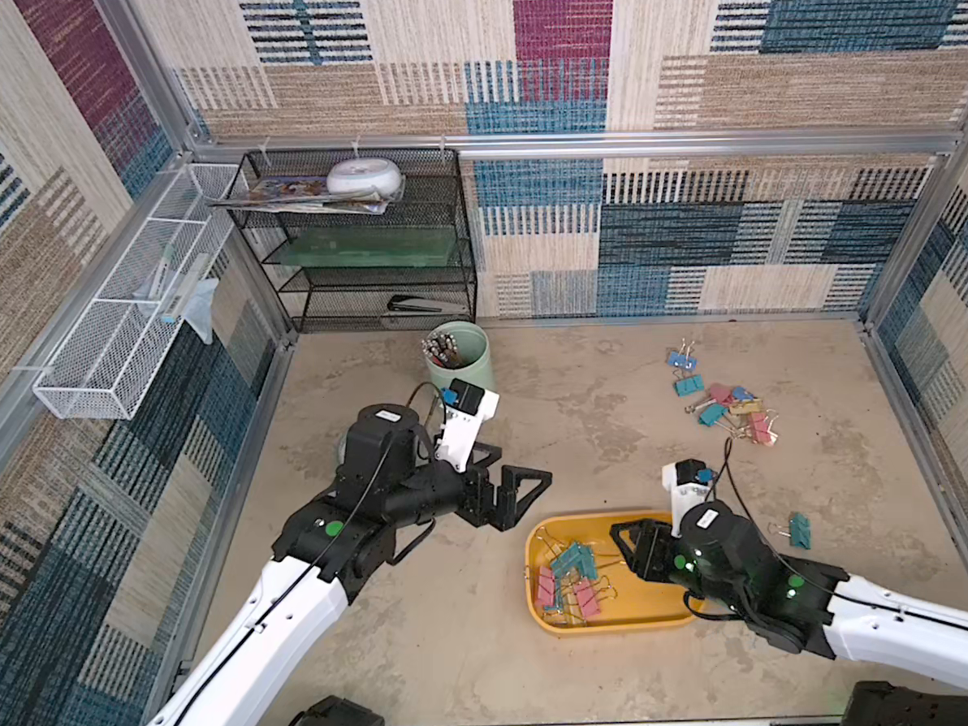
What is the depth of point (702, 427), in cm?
106.4
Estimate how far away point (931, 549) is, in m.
0.93
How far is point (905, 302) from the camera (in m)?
1.16
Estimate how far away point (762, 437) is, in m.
1.03
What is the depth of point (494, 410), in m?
0.66
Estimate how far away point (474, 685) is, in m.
0.82
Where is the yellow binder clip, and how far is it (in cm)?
(573, 615), 84.7 cm
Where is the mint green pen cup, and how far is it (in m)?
(473, 365), 0.963 m
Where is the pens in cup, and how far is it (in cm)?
(441, 347), 95.4 cm
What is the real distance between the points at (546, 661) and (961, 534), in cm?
68.8
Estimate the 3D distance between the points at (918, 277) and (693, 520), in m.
0.79
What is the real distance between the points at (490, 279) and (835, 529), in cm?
73.9
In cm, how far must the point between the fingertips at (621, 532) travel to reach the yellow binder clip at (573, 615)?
14.4
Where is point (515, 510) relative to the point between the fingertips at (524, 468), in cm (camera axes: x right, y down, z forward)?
-0.6, 3.5, -7.3
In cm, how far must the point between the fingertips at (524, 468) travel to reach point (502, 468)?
9.6
